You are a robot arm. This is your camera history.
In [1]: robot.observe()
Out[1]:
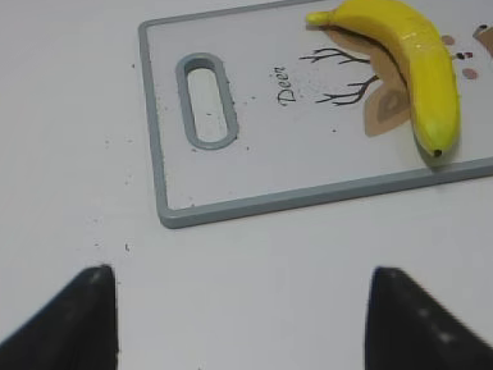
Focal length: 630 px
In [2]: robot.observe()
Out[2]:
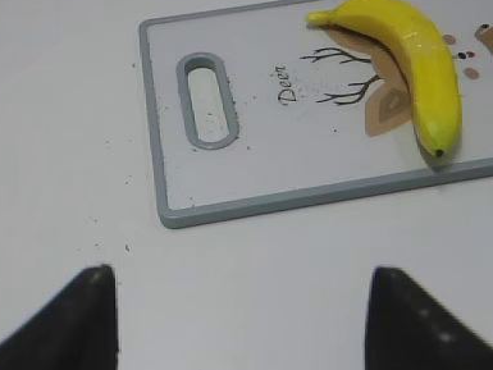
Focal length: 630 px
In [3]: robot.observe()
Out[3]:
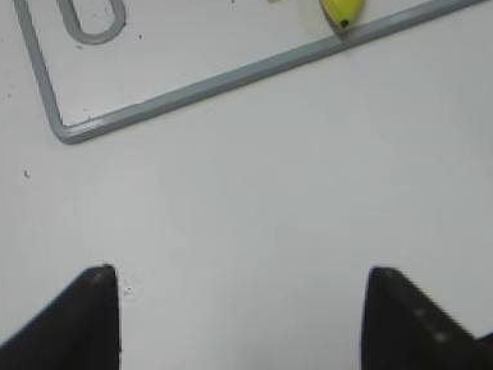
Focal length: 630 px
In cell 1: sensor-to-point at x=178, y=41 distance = 541 mm
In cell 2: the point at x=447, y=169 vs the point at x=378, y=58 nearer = the point at x=447, y=169
